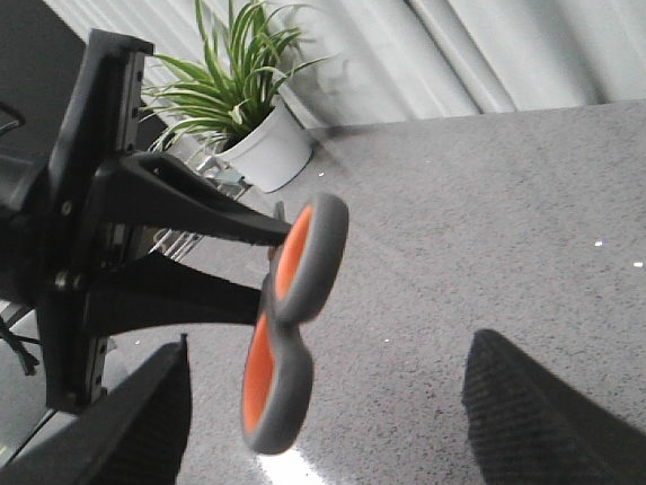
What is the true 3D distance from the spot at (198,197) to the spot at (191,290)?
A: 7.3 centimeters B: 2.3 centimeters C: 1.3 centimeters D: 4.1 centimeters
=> D
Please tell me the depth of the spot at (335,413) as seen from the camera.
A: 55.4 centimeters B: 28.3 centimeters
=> A
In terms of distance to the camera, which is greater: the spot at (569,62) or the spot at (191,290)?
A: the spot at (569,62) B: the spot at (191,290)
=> A
